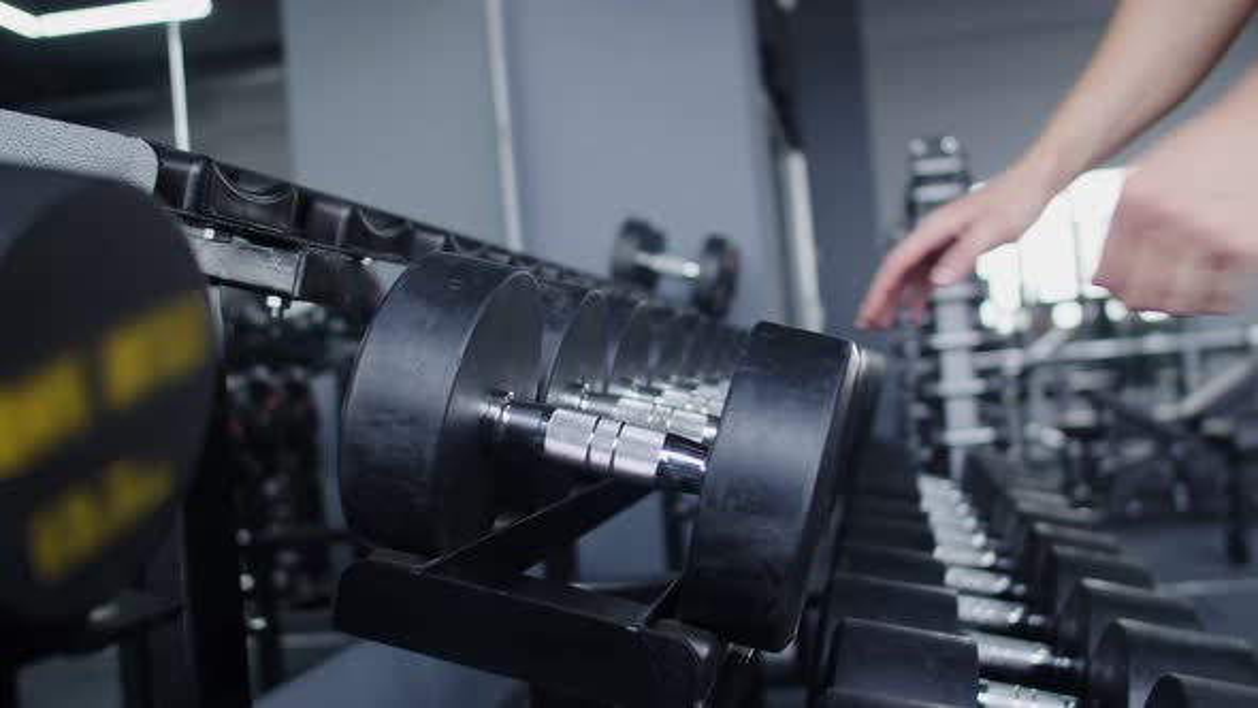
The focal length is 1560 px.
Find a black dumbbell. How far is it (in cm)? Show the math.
Location: (495, 416)
Edge pixels: (350, 382), (828, 502)
Apparent span = √((828 − 350)² + (502 − 382)²) = 493 px
Physical span ≈ 24.7 cm
Distance from the camera = focal length × physical span ÷ apparent span = 1560 × 24.7 ÷ 493 = 78.2 cm
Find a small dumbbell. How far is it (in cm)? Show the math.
Location: (1001, 647)
Edge pixels: (834, 608), (1197, 630)
Apparent span = √((1197 − 834)² + (630 − 608)²) = 364 px
Physical span ≈ 26.3 cm
Distance from the camera = focal length × physical span ÷ apparent span = 1560 × 26.3 ÷ 364 = 112.7 cm
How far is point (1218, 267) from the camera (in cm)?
63.7
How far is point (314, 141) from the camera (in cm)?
165.9
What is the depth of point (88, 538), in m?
0.569
